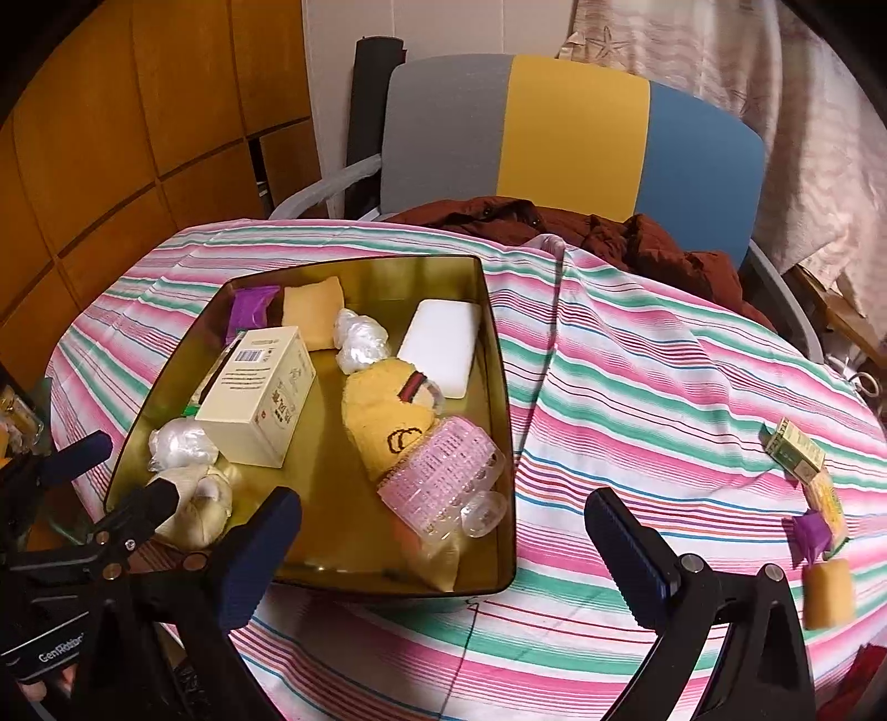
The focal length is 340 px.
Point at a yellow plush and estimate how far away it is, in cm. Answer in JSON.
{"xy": [382, 416], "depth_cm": 17.6}
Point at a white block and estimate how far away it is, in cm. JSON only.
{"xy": [443, 344], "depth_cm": 24.8}
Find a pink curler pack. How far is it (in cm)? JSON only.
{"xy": [443, 477], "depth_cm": 15.8}
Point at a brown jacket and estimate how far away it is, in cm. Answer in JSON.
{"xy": [610, 227], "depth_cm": 61.8}
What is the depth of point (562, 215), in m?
0.677
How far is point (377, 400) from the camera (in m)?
0.179
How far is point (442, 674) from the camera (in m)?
0.126
